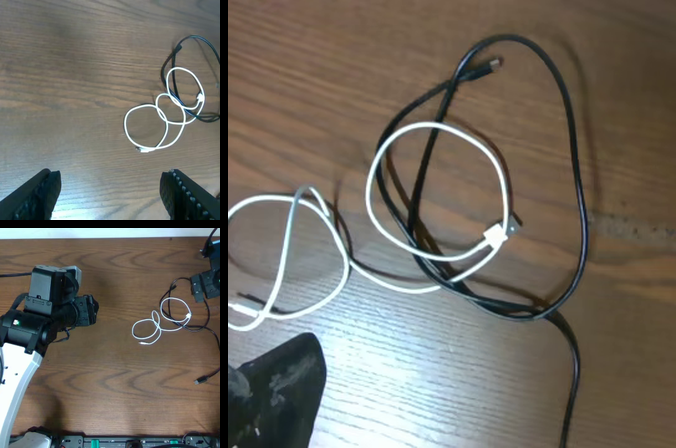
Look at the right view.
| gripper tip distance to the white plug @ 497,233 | 0.209 m. |
